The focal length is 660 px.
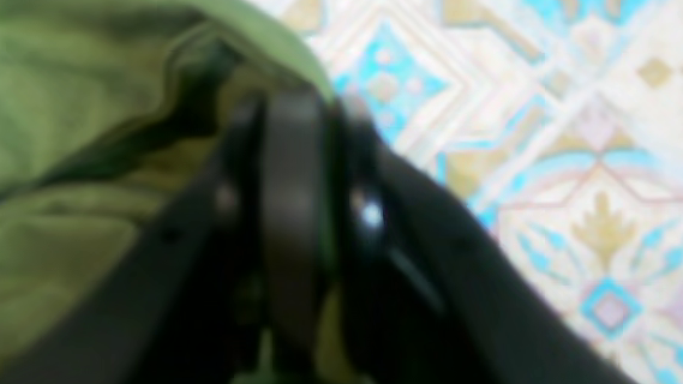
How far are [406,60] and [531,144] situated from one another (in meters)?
0.04

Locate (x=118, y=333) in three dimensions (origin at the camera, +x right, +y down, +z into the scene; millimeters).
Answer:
(-24, 15, 68)

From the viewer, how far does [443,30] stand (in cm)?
19.8

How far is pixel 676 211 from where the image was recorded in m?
0.19

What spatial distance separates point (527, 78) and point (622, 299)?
0.07 metres

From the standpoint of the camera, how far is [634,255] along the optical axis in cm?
18.8

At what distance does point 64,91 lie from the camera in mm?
170

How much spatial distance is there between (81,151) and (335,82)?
0.08m

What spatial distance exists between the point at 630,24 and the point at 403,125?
72 millimetres

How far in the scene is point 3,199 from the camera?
0.564 ft

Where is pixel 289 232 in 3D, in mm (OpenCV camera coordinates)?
(-8, 6, 94)

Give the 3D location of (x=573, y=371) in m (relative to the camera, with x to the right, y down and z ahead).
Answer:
(0.022, 0.017, 0.064)

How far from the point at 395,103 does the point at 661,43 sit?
7.8cm

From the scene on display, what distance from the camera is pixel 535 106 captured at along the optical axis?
194mm

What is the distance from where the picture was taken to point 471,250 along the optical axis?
3.25 inches

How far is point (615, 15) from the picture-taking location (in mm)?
195

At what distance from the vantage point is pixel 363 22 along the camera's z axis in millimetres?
200
